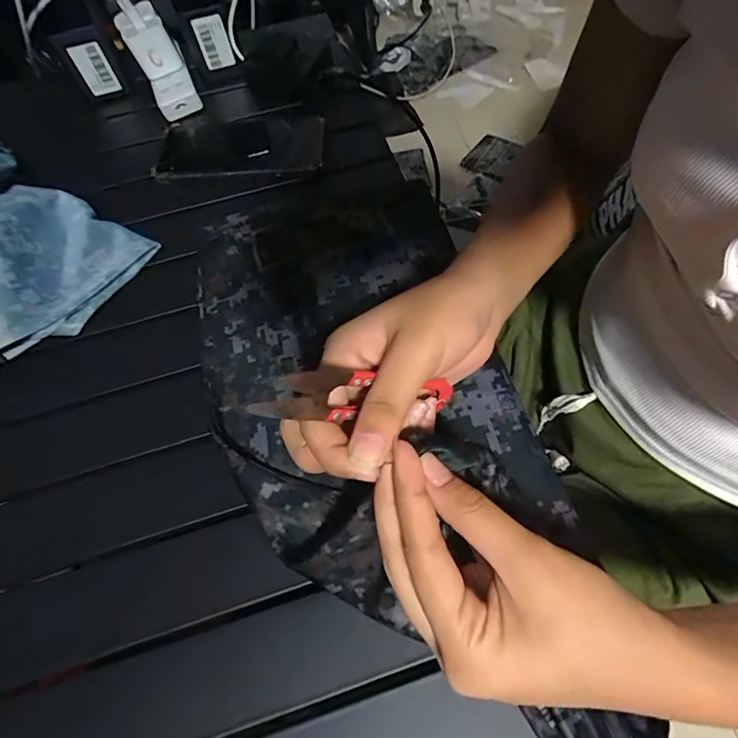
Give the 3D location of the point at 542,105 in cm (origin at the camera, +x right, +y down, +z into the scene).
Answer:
(43.0, -65.2, 111.0)

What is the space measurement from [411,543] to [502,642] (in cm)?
4.4

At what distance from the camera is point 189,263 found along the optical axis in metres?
0.418

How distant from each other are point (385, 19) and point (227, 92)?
1.052 metres

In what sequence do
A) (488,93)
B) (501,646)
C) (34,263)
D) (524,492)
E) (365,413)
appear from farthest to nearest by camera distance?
(488,93) > (34,263) > (524,492) > (365,413) > (501,646)

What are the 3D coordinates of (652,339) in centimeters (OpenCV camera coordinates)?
(18.6, -2.0, 29.7)

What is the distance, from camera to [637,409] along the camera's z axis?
323mm

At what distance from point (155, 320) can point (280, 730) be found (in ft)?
0.973

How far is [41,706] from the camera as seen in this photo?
281 millimetres

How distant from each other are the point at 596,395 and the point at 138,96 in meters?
0.586

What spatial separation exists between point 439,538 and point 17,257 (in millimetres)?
398

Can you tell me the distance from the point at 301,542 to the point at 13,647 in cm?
17.5

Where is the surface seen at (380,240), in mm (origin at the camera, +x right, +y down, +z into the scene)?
(10, -111, 400)

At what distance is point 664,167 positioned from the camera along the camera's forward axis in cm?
22.0

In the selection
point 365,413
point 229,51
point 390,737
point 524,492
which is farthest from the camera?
point 229,51

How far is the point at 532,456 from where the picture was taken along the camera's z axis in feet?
1.035

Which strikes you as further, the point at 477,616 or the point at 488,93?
the point at 488,93

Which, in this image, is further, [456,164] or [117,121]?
[456,164]

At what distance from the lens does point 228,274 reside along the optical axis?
406mm

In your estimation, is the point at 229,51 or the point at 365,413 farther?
the point at 229,51

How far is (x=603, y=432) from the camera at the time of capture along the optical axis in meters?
0.354

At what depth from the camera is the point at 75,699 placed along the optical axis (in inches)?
11.06

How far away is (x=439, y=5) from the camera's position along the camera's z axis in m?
1.272
